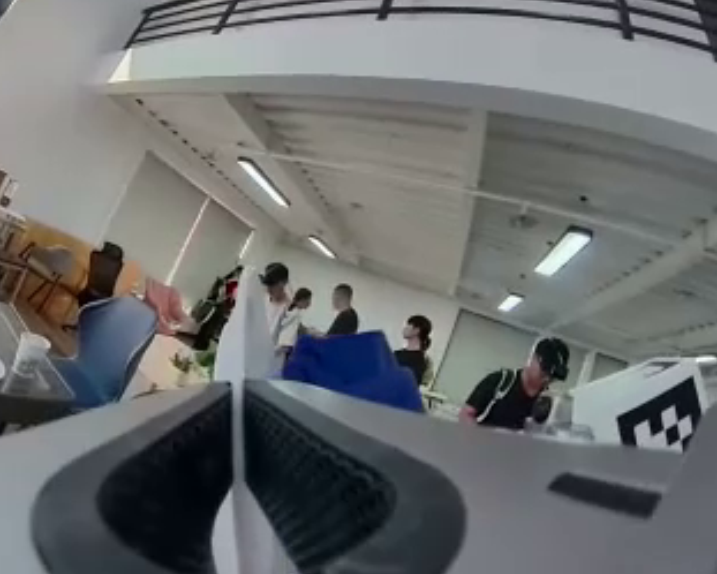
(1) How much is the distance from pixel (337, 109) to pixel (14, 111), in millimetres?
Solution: 3318 millimetres
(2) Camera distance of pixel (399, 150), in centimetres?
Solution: 298.1 centimetres
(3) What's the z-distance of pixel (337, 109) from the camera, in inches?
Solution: 103.7 inches
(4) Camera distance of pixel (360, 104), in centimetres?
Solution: 250.9 centimetres
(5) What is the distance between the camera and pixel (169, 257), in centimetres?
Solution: 496.3 centimetres
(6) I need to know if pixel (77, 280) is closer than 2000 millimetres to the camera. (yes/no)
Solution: No
